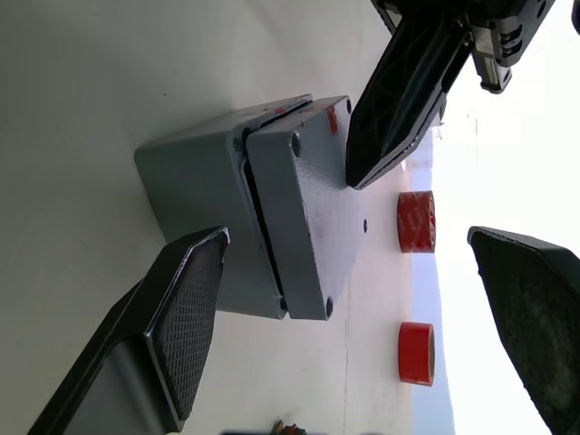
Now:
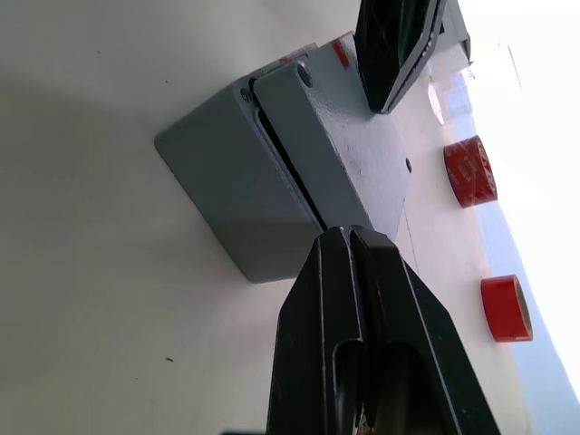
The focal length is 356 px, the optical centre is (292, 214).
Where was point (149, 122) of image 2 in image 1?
[134, 132]
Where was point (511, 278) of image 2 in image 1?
[428, 327]
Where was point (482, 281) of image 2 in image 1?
[402, 324]
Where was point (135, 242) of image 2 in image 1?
[93, 249]
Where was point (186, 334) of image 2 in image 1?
hidden
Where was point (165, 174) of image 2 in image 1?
[137, 185]
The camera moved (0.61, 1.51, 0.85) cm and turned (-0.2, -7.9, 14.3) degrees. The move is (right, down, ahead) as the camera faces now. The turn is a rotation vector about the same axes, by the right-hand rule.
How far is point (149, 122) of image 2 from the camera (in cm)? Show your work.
Match in image 1: (134, 132)
Lens distortion: small
With the camera's turn undone = (134, 132) rotated by (0.2, 7.9, -14.3) degrees = (175, 169)
Disparity in y = 169 - 122 = 47 px
Pixels from centre = 169 - 214 = -45 px
Depth = (focal length * move down - pixels from centre * move ahead) / disparity = (356 * 1.51 - (-45) * 0.85) / 47 = (537.56 - (-38.25)) / 47 = 575.81 / 47 = 12.3 cm
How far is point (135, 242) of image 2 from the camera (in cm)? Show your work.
Match in image 1: (93, 249)
Lens distortion: small
With the camera's turn undone = (93, 249) rotated by (0.2, 7.9, -14.3) degrees = (166, 285)
Disparity in y = 285 - 242 = 43 px
Pixels from centre = 285 - 214 = 71 px
Depth = (focal length * move down - pixels from centre * move ahead) / disparity = (356 * 1.51 - 71 * 0.85) / 43 = (537.56 - 60.35) / 43 = 477.21 / 43 = 11.1 cm
